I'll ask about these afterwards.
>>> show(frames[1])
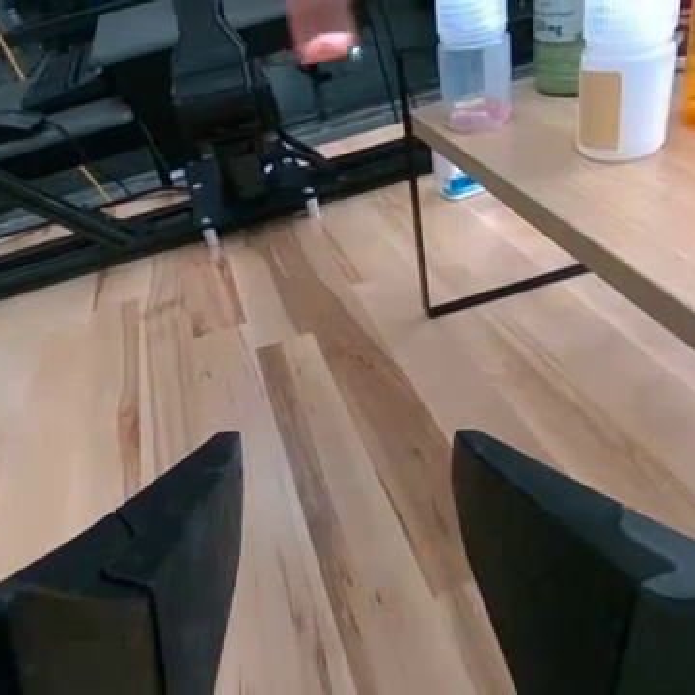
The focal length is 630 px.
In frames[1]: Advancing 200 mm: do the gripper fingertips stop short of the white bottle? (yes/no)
no
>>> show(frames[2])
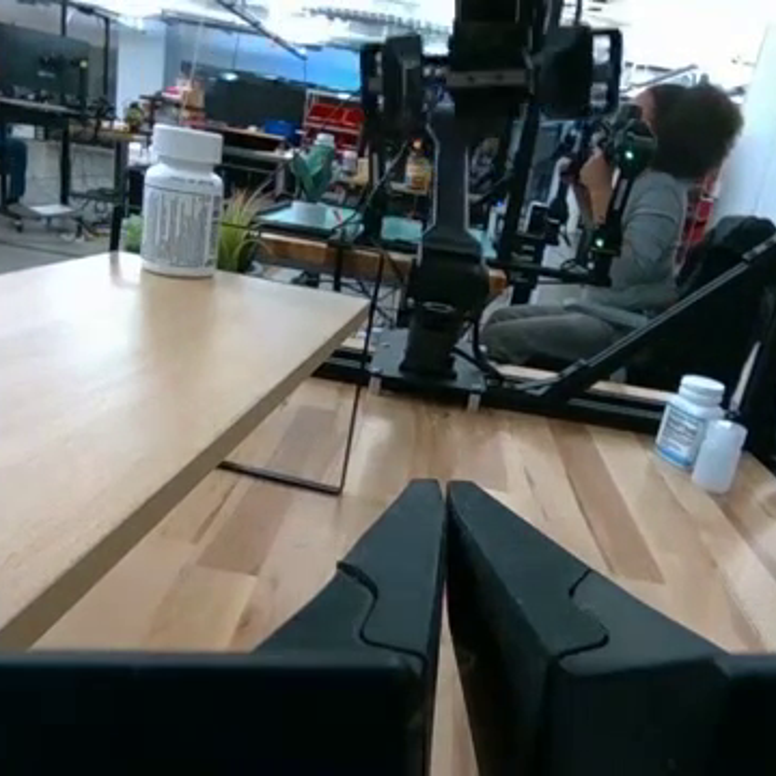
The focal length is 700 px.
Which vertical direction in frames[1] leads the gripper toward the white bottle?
up
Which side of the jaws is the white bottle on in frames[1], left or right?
right
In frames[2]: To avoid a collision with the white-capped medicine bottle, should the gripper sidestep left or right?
right
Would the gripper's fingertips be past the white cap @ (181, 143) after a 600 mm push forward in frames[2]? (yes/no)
yes
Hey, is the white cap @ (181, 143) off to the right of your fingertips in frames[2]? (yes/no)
no
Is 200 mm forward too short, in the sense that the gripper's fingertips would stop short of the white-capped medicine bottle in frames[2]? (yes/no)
yes
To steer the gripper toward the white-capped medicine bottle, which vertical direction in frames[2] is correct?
up
